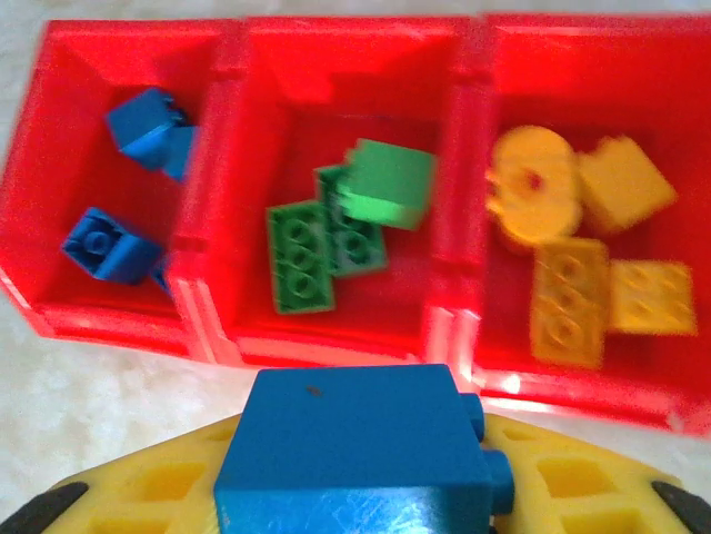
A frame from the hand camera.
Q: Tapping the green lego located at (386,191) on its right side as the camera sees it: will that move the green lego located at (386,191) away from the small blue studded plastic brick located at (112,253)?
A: No.
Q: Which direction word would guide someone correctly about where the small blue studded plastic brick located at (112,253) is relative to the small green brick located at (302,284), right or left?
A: Left.
